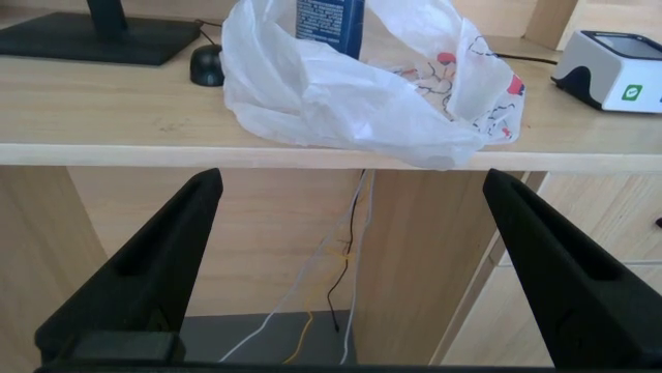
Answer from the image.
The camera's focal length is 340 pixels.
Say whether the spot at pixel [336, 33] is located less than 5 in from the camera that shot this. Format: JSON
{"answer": false}
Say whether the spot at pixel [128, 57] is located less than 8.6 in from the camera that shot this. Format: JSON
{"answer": false}
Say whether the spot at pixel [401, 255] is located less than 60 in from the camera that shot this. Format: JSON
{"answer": true}
